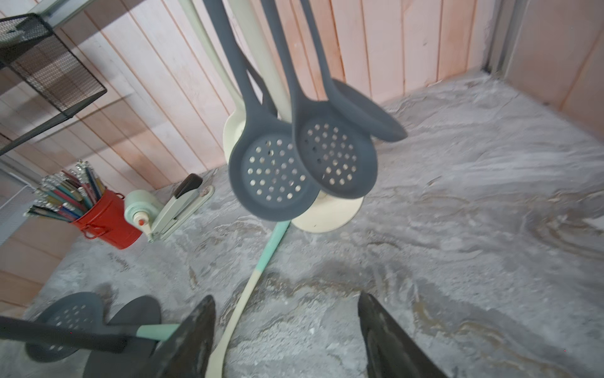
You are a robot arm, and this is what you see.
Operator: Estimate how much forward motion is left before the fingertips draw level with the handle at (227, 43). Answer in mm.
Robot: The handle at (227, 43) is 138 mm ahead.
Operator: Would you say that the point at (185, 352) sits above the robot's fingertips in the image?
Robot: No.
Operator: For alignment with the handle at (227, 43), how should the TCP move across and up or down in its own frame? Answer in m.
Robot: Move 0.052 m left and 0.108 m up.
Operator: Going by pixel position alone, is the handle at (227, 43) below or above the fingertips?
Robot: The handle at (227, 43) appears above the fingertips in the image.
